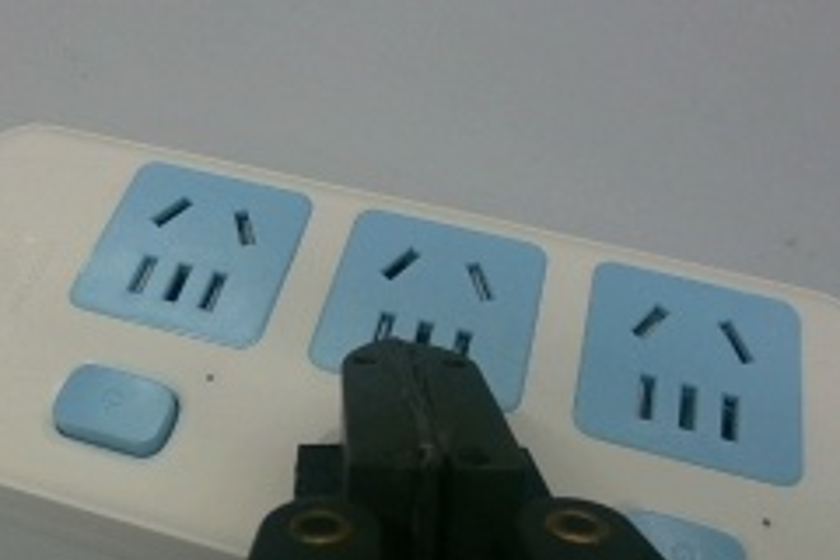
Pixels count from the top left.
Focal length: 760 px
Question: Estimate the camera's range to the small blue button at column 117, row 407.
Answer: 11.5 centimeters

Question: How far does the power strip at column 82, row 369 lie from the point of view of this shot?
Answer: 11.9 centimeters

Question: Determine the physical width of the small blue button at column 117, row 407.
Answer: 1.1 centimeters

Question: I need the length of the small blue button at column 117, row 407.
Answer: 1.8 centimeters

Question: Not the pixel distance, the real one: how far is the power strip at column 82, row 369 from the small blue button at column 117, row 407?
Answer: 0.9 centimeters

